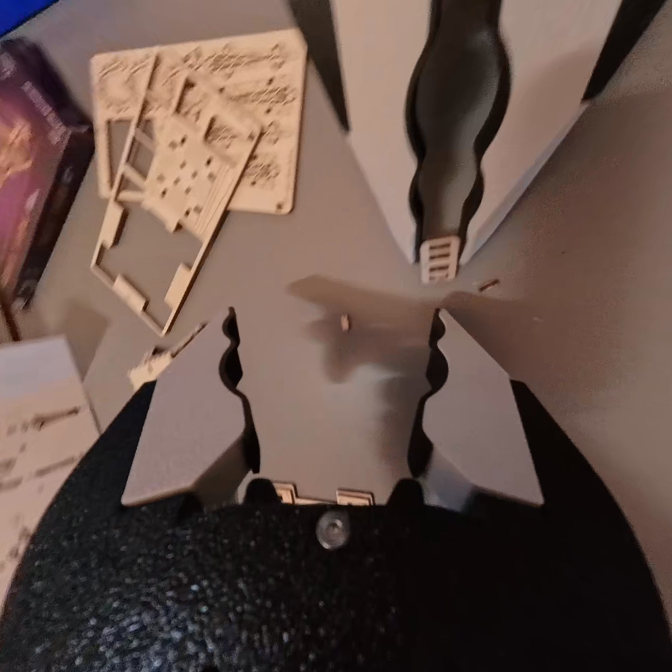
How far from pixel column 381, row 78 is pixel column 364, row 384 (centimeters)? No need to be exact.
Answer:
Around 14 cm.
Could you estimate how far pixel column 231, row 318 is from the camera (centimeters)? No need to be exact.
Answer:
It's about 12 cm away.
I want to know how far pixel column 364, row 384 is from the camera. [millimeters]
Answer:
That's 174 mm.
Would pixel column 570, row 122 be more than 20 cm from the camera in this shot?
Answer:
Nope
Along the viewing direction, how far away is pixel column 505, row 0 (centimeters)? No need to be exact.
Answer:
About 7 cm.
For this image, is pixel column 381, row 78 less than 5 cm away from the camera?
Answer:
Nope
